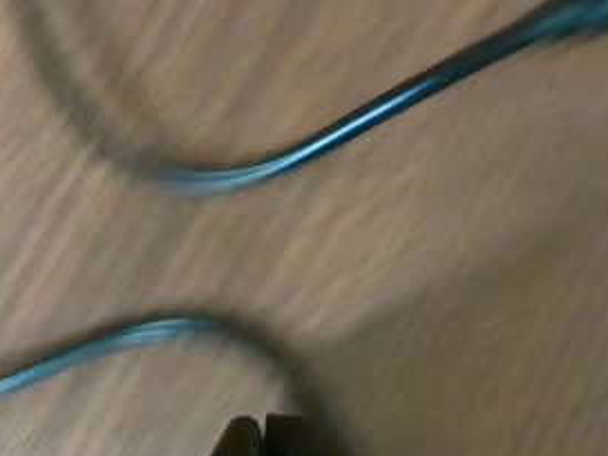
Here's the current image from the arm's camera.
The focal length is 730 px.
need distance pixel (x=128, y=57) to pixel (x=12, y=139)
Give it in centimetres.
2.8
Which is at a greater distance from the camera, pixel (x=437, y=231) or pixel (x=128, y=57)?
pixel (x=128, y=57)
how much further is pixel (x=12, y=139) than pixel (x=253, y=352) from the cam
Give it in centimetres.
2.8
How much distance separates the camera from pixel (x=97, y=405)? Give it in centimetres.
11.2
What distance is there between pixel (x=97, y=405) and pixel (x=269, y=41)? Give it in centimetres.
6.3
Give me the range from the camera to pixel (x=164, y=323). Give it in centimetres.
11.0
